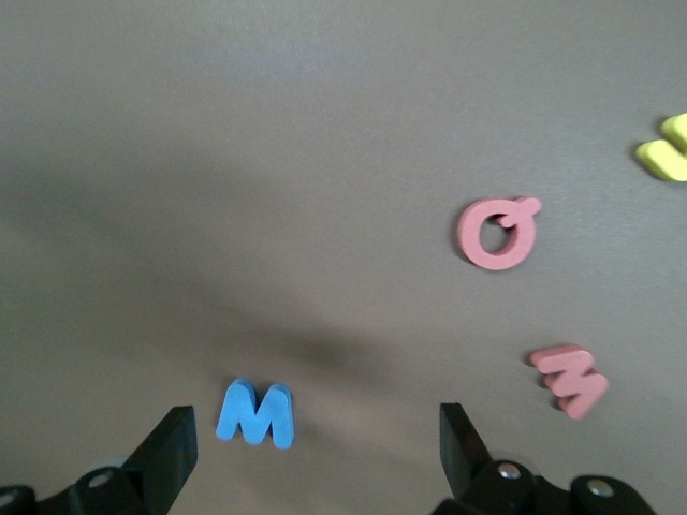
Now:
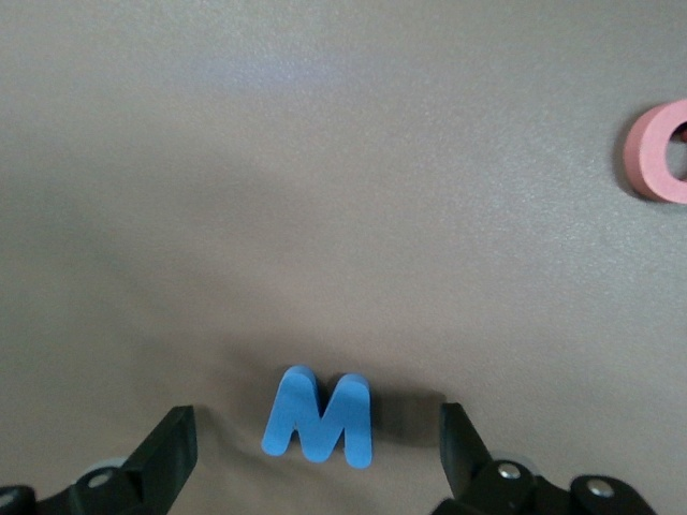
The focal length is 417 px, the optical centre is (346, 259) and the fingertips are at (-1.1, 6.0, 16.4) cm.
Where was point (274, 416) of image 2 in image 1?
[223, 413]
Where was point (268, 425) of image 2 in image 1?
[220, 419]
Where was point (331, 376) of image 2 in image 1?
[264, 384]
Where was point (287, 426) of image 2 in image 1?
[233, 420]
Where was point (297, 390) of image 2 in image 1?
[239, 395]
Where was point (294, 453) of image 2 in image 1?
[238, 438]
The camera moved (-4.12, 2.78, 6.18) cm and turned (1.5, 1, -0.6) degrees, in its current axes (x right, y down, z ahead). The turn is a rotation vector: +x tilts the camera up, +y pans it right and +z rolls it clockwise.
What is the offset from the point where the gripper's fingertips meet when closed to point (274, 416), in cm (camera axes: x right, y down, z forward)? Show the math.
Match in image 1: (223, 413)
Lens distortion: small
Without the rotation = (223, 413) rotated by (-1.5, -1, 0.6) degrees = (212, 425)
Parallax in x = 212 − 274 = -62 px
Pixels from centre = 212 − 346 = -134 px
Depth = (focal length × move right − pixels from centre × move ahead) / parallax = (417 × (-4.12) − (-134) × 6.18) / (-62) = (-1718.04 − (-828.12)) / (-62) = -889.92 / (-62) = 14.4 cm
Right of the camera = (x − centre x) × depth / focal length = (274 − 346) × 14.4 / 417 = -2.5 cm
Down from the camera = (y − centre y) × depth / focal length = (416 − 259) × 14.4 / 417 = 5.4 cm
Offset = (right, down, depth) − fingertips = (-2.5, 5.4, 14.4) − (-1.1, 6.0, 16.4) = (-1.4, -0.6, -2.0) cm
Would the fingertips close on that exact spot? yes
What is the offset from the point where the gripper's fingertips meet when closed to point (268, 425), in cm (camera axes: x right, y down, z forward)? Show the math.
Match in image 1: (220, 419)
Lens distortion: small
Without the rotation = (220, 419) rotated by (-1.5, -1, 0.6) degrees = (209, 431)
Parallax in x = 209 − 268 = -59 px
Pixels from centre = 209 − 346 = -137 px
Depth = (focal length × move right − pixels from centre × move ahead) / parallax = (417 × (-4.12) − (-137) × 6.18) / (-59) = (-1718.04 − (-846.66)) / (-59) = -871.38 / (-59) = 14.8 cm
Right of the camera = (x − centre x) × depth / focal length = (268 − 346) × 14.8 / 417 = -2.8 cm
Down from the camera = (y − centre y) × depth / focal length = (425 − 259) × 14.8 / 417 = 5.9 cm
Offset = (right, down, depth) − fingertips = (-2.8, 5.9, 14.8) − (-1.1, 6.0, 16.4) = (-1.7, -0.1, -1.6) cm
Would the fingertips close on that exact spot? yes
